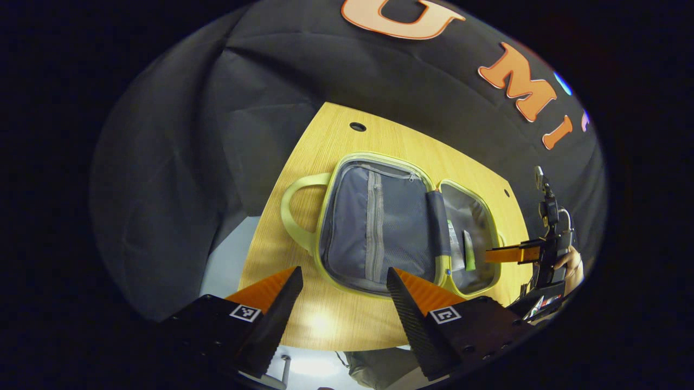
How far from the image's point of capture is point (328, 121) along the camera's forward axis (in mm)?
486

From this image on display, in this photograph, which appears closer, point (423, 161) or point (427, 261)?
point (427, 261)

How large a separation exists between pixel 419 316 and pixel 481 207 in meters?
0.43

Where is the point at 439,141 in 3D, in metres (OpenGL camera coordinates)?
(0.381, 0.267, -0.599)

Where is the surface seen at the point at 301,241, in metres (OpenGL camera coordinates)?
(-0.061, -0.065, -0.222)

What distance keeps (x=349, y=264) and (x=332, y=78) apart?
0.58 m

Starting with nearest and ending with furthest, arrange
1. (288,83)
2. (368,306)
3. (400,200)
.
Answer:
1. (368,306)
2. (400,200)
3. (288,83)

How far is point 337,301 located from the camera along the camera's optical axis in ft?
0.70

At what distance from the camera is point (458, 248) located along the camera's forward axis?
29.4 centimetres

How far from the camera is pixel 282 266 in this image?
0.732 feet

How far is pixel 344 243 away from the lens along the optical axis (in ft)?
0.81

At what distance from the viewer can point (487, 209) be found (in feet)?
1.12

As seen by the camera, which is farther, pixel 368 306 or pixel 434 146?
pixel 434 146

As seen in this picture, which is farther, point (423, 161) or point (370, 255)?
point (423, 161)

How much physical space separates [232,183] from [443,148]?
976 millimetres

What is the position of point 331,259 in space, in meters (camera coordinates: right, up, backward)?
(-0.021, -0.095, -0.227)

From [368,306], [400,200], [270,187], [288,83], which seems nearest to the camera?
[368,306]

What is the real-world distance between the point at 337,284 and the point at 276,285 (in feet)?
0.35

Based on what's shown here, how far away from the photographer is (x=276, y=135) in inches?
24.46

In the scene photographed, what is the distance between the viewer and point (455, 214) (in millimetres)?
380

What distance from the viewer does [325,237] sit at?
23.1 cm

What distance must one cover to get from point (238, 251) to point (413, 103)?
1.27 meters

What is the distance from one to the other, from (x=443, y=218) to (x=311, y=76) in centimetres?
58.5
